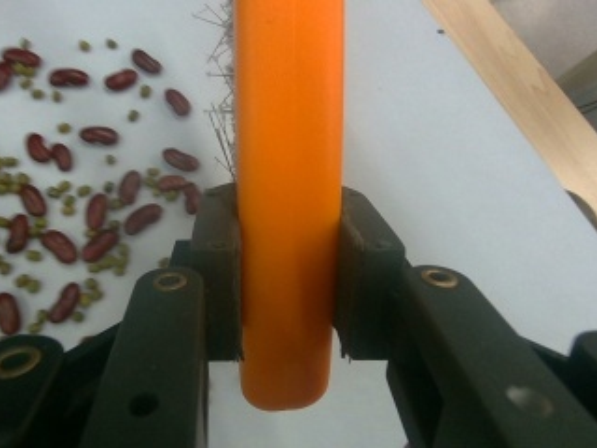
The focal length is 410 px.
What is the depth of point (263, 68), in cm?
6.9
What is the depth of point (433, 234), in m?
0.21
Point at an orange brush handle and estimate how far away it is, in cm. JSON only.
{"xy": [290, 32], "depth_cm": 6.8}
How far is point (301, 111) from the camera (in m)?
0.07
